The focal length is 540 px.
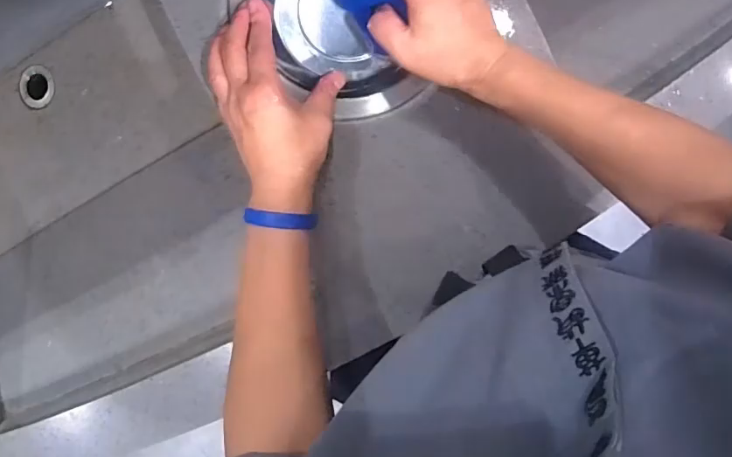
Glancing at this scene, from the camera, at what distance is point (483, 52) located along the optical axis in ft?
1.253

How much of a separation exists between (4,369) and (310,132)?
22.25 inches

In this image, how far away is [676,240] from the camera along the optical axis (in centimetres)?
27.3

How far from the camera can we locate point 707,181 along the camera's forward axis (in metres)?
0.300

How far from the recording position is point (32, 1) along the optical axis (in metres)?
0.474

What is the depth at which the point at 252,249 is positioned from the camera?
408 mm

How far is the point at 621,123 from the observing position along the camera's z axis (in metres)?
0.336

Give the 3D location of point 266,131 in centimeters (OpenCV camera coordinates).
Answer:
(-7.6, -7.2, 39.8)

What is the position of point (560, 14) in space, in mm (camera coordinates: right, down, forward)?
(239, -252, 585)

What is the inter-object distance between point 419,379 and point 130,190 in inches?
19.06

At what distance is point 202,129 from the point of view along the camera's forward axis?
0.649 m

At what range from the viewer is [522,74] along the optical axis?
1.214 feet

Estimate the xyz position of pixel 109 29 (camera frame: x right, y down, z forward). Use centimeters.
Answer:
(-32.3, -23.3, 58.1)

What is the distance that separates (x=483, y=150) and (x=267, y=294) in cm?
23.4

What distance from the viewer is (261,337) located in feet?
1.273
